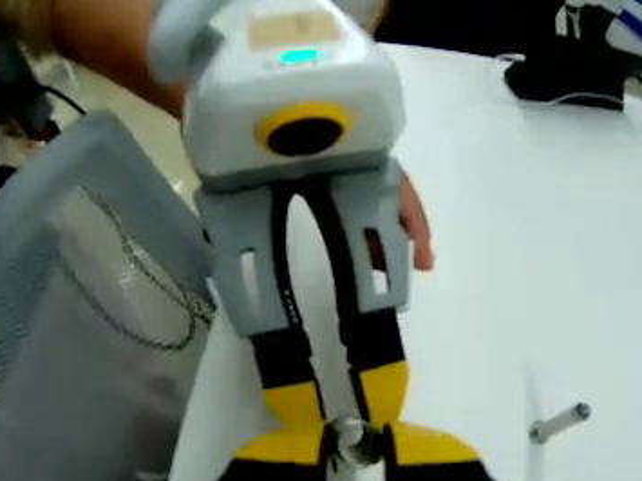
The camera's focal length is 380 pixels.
Question: the depth at the spot at pixel (187, 8) (mm)? Write numbers in words.
Answer: Ninety-one millimetres

Question: Depth-wise, which is further back, the spot at pixel (219, 188) or the spot at pixel (548, 463)?
Answer: The spot at pixel (548, 463)

Question: Need to know if the spot at pixel (415, 241) is further from the camera than the spot at pixel (490, 150). (Y/N)
Answer: N

Question: How far do you reckon the spot at pixel (548, 463) is from the spot at pixel (512, 67) (mm)? Write numbers in words.
Answer: Five hundred four millimetres

Question: I want to know how far the spot at pixel (630, 17) is from the camera. Use mm. Write numbers in words.
Answer: Two thousand two hundred forty-nine millimetres

Question: If I drew a straight line from the spot at pixel (219, 188) to the spot at pixel (415, 241), how long would it be (mm)? Write numbers in words.
Answer: Eighty-four millimetres

Question: What's the spatial distance between the spot at pixel (187, 8) and the spot at pixel (490, 150) (mm)? Write numbers in words.
Answer: Three hundred seventy-seven millimetres

